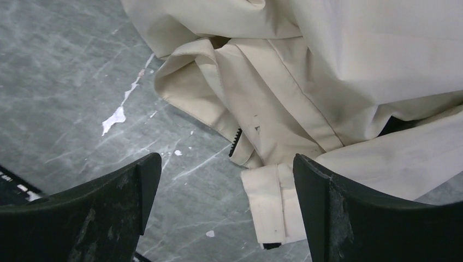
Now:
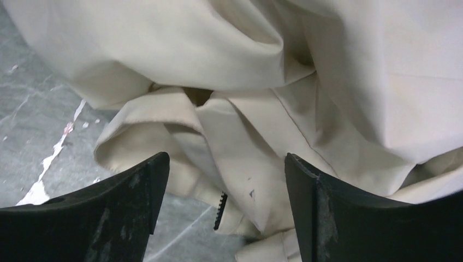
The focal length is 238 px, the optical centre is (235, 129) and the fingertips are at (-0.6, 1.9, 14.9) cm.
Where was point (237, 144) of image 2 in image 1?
[244, 82]
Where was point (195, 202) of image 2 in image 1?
[220, 138]
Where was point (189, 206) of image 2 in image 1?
[215, 140]
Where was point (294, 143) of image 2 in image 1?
[288, 87]
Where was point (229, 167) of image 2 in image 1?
[239, 101]
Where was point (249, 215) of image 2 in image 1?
[254, 146]
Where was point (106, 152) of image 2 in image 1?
[161, 84]
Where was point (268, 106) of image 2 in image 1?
[265, 53]
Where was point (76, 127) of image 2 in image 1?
[146, 72]
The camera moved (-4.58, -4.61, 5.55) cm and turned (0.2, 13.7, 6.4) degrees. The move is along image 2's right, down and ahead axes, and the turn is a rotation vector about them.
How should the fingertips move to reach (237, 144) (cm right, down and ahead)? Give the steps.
Match in image 1: (244, 82)
Lens distortion: small
With the camera's turn undone = (244, 82) rotated by (-0.2, -13.7, -6.4) degrees = (181, 84)
Shift in y = 84 - 144 = -60 px
Pixels from centre = 84 - 129 = -45 px
Depth = (focal length * move down - pixels from centre * move ahead) / shift = (238 * (-4.61) - (-45) * 5.55) / (-60) = (-1097.18 - (-249.75)) / (-60) = -847.43 / (-60) = 14.1 cm
Right of the camera = (x - centre x) * depth / focal length = (237 - 235) * 14.1 / 238 = 0.1 cm
Down from the camera = (y - centre y) * depth / focal length = (144 - 129) * 14.1 / 238 = 0.9 cm
Offset = (right, down, depth) - fingertips = (0.1, 0.9, 14.1) - (-0.6, 1.9, 14.9) = (0.7, -1.0, -0.8) cm
Would the fingertips close on that exact spot? maybe
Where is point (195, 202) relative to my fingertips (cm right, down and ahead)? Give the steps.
Match in image 1: (220, 138)
Lens distortion: small
With the camera's turn undone = (220, 138) rotated by (-0.2, -13.7, -6.4) degrees = (162, 144)
Shift in y = 144 - 202 = -58 px
Pixels from centre = 144 - 129 = 15 px
Depth = (focal length * move down - pixels from centre * move ahead) / shift = (238 * (-4.61) - 15 * 5.55) / (-58) = (-1097.18 - 83.25) / (-58) = -1180.43 / (-58) = 20.4 cm
Right of the camera = (x - centre x) * depth / focal length = (195 - 235) * 20.4 / 238 = -3.4 cm
Down from the camera = (y - centre y) * depth / focal length = (202 - 129) * 20.4 / 238 = 6.3 cm
Offset = (right, down, depth) - fingertips = (-3.4, 6.3, 20.4) - (-0.6, 1.9, 14.9) = (-2.8, 4.4, 5.5) cm
Would the fingertips close on that exact spot? no
